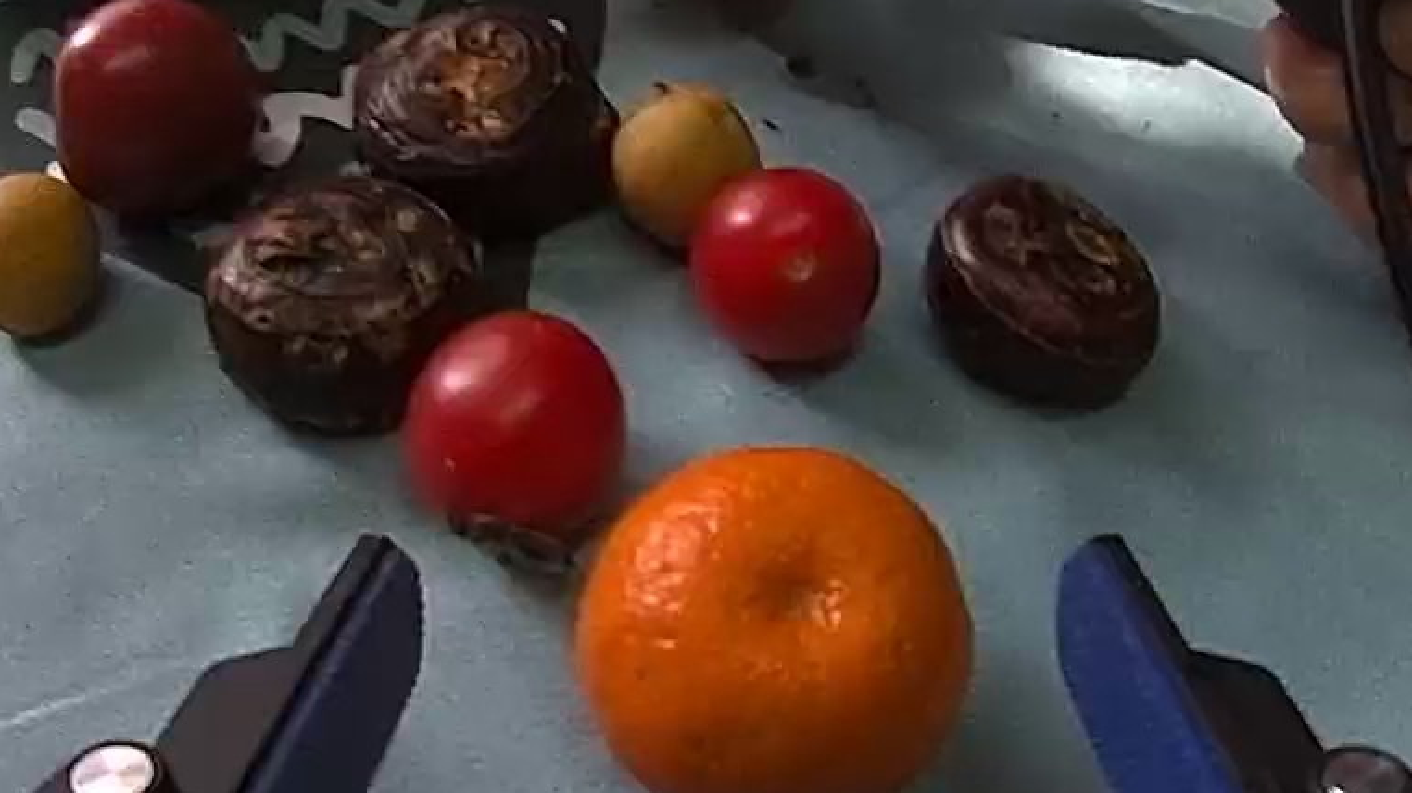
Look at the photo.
- If the gripper ignored the item closer to the image's top edge, which of the large orange at (x=773, y=638) or the red tomato at (x=784, y=254) would it pick?
- the large orange
- When shrinking the frame from the right edge only, which survives the crop longest, the red tomato at (x=784, y=254) or the dark red fruit at (x=156, y=86)?
- the dark red fruit
- In pixel coordinates where y counts downward from the top row, which of the red tomato at (x=784, y=254) or the large orange at (x=773, y=638) has the smaller y value?
- the red tomato
- Sweeping the dark red fruit at (x=156, y=86) away from the large orange at (x=773, y=638) means moving it which way in the image, left or right?
- left
